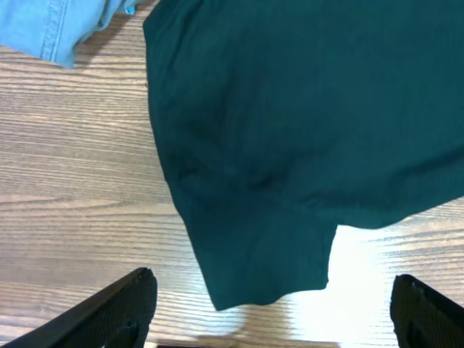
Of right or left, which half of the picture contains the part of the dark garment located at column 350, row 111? right
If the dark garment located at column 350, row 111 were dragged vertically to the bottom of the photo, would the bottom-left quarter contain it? no
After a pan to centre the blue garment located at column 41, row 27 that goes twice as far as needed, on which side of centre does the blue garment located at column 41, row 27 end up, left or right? right
